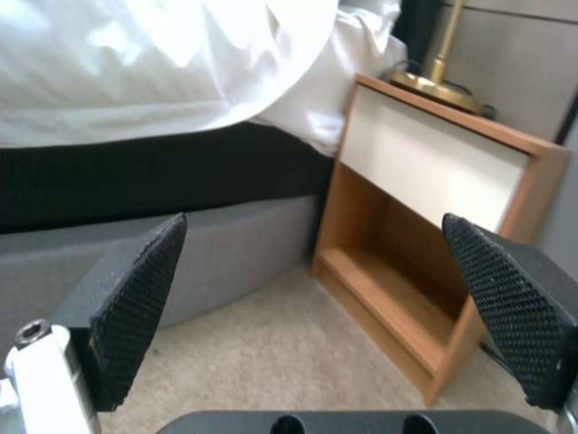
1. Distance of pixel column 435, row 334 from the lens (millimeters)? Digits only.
587
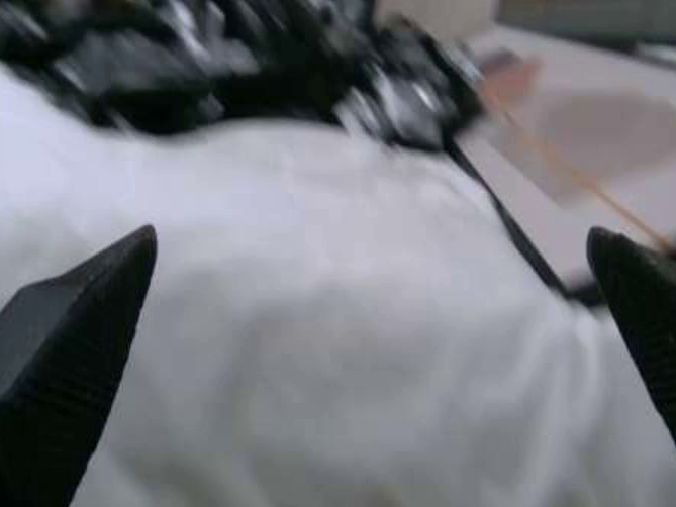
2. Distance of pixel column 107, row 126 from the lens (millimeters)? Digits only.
313
